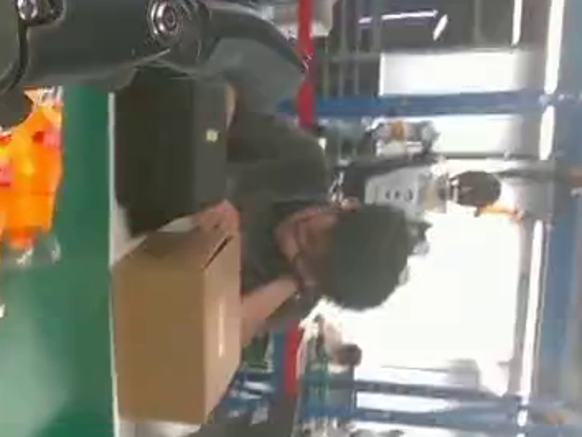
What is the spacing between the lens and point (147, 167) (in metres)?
0.880

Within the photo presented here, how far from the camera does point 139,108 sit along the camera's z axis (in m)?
0.872

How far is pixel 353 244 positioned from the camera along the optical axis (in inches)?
53.06

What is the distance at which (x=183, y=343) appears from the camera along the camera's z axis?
872 mm

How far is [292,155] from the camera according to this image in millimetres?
1487
